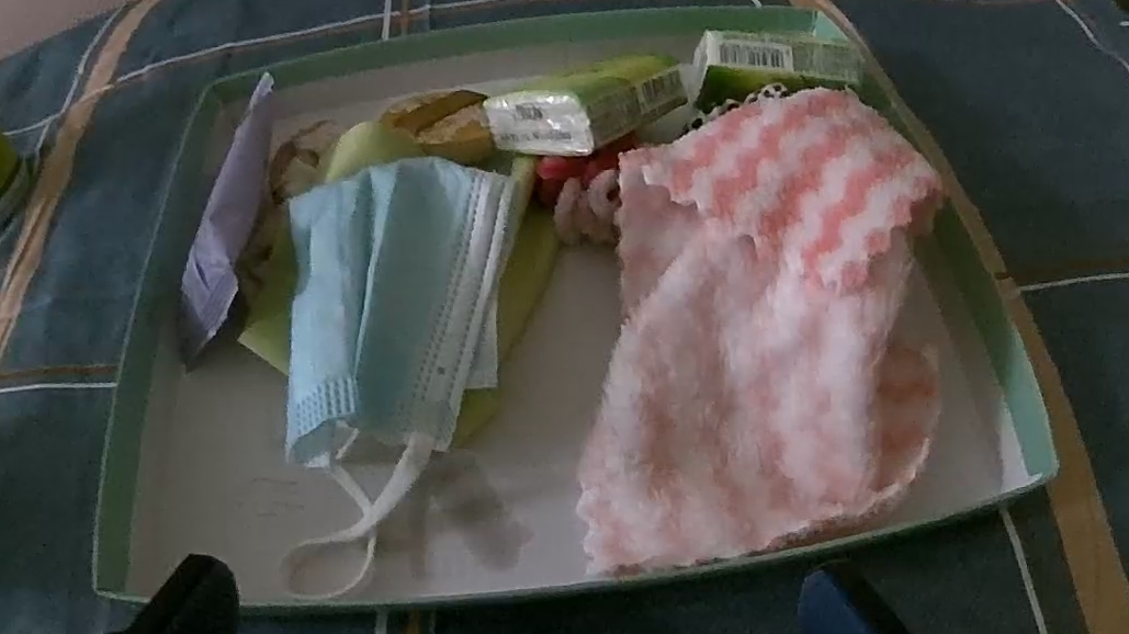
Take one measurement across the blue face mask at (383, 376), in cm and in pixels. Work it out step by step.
Actual size ≈ 5.3 cm
Opposite edges: (288, 375), (469, 378)
Size in pixels = sqrt((469 - 288)^2 + (378 - 375)^2) = 181 px
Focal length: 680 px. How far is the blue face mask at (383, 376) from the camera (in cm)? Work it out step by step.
Distance = focal length * actual size / size in pixels = 680 * 5.3 / 181 = 19.9 cm
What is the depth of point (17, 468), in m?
0.220
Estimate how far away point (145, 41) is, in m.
0.370
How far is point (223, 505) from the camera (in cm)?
20.5
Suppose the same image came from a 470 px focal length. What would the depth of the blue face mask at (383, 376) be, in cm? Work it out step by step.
Distance = focal length * actual size / size in pixels = 470 * 5.3 / 181 = 13.8 cm
